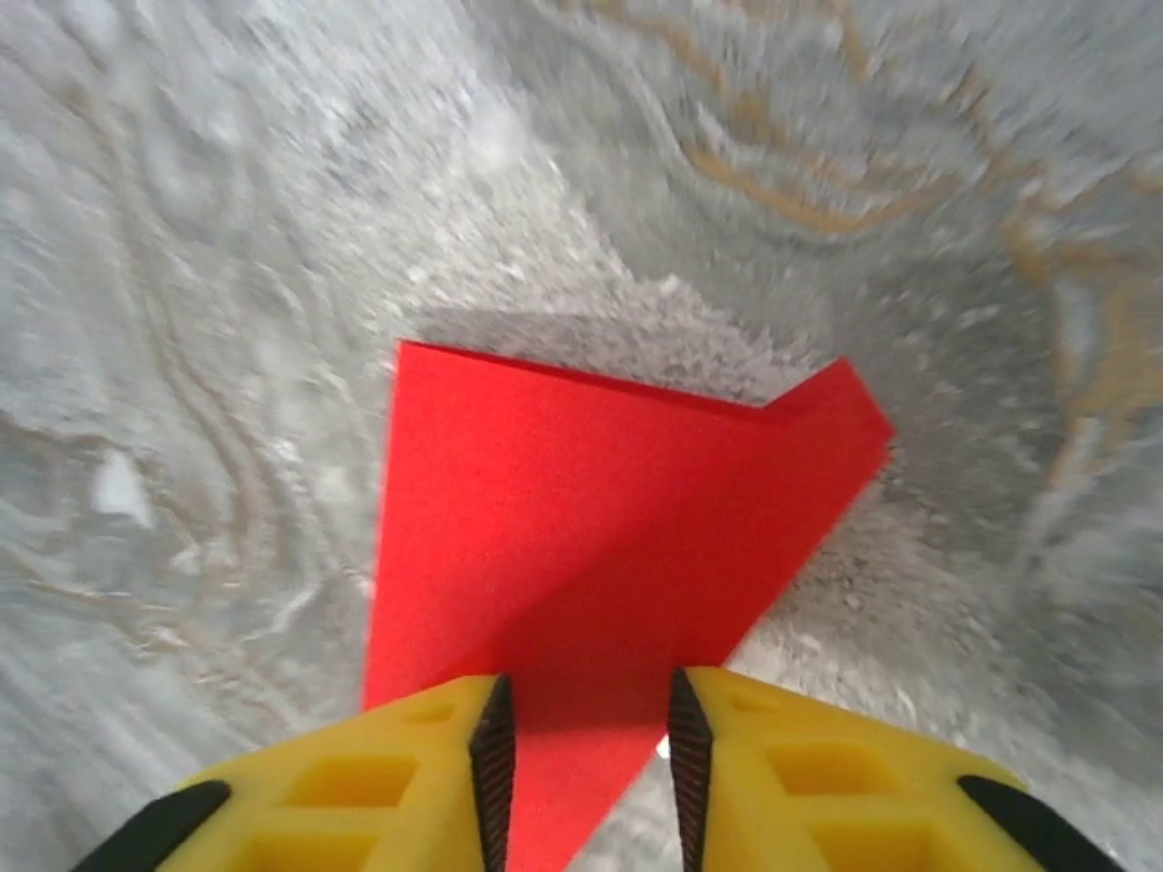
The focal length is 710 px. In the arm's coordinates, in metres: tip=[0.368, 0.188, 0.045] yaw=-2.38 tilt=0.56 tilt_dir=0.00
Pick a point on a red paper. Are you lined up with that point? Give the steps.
Red paper: pixel (582, 527)
Where the gripper would land: (628, 669)
Error right in the picture: about -0.008 m
Error up in the picture: about 0.021 m
Picture right, in the arm's axes = (cos(yaw), sin(yaw)) = (cos(-2.38), sin(-2.38)) = (-0.724, -0.690)
Picture up, in the arm's axes = (-sin(yaw), cos(yaw)) = (0.690, -0.724)
Move = error right * picture right + error up * picture up = -0.008 * (-0.724, -0.690) + 0.021 * (0.690, -0.724) = (0.020, -0.010) m
New position = tip + move = (0.368, 0.188) + (0.020, -0.010) = (0.388, 0.178) m
Length of the move = sqrt(0.020^2 + (-0.010)^2) = 0.022 m
Lined up (within 0.02 m)? 0.022 >= 0.02, so no
